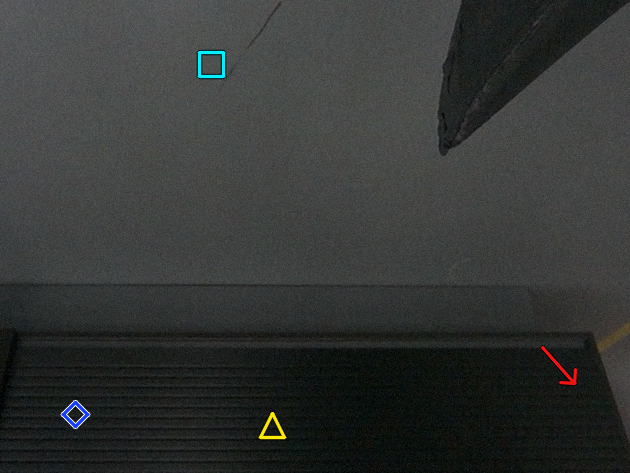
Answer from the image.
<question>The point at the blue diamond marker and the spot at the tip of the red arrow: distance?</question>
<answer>That's roughly 1097 mm.</answer>
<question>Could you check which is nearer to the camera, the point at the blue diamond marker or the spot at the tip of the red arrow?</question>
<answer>The point at the blue diamond marker is closer to the camera.</answer>
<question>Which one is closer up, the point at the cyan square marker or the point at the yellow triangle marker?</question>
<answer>The point at the cyan square marker, it seems.</answer>
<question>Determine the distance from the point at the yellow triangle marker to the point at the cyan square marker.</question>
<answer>My estimate is 728 mm.</answer>
